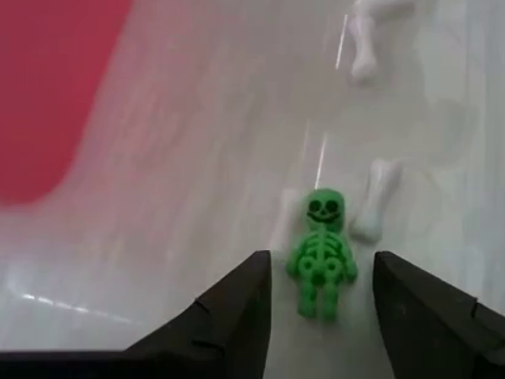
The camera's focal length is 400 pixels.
Prompt: is the white bone near column 379, row 199 on the gripper's right side
Return a boolean.
Response: true

Prompt: What is the Euclidean distance from the gripper fingertips to the green skeleton near column 321, row 252? Tell me briefly.
Response: 0.008 meters in a straight line.

Prompt: Would a 0.03 meters advance of the TCP along its approach vector fall short of the white bone near column 379, row 199? Return a boolean.
Response: false

Prompt: Which way in the onboard image, up or down, gets the tool pointing at the white bone near column 379, row 199? Tell me briefly.
Response: Up, in the image.

